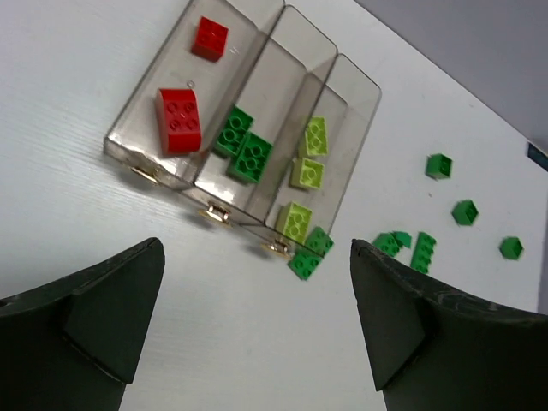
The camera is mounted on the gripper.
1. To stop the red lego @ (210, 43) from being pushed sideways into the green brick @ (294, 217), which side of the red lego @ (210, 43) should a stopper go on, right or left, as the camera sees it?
Right
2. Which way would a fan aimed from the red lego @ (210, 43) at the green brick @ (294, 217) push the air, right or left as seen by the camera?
Right
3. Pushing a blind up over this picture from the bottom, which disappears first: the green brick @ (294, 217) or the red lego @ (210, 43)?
The green brick
